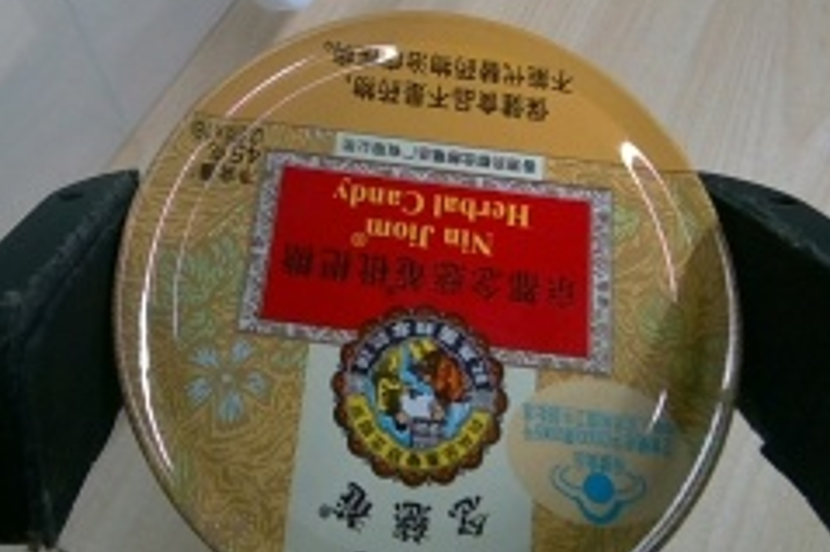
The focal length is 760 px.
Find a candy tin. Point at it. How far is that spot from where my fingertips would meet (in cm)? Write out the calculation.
Where the fingertips would meet: at (411, 220), depth ≈ 11.4 cm
Candy tin: at (425, 300), depth ≈ 7.6 cm
Forward = object depth − fingertip depth = 7.6 − 11.4 = -3.8 cm
Right of the fingertips ≈ -0.2 cm
Down from the fingertips ≈ 0.6 cm
Straight-line distance = √(forward² + right² + down²) = √((-3.8)² + (-0.2)² + 0.6²) = 3.9 cm
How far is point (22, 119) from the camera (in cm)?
21.4
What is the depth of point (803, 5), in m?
0.246
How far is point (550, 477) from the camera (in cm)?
7.2
